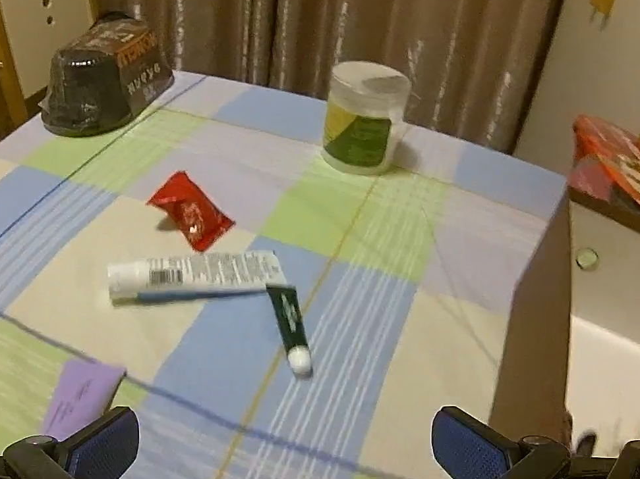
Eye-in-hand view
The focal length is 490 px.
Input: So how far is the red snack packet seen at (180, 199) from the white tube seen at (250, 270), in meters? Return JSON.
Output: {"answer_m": 0.088}
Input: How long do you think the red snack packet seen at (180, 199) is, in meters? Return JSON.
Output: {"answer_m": 0.067}
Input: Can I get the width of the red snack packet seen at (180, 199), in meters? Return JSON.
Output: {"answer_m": 0.035}
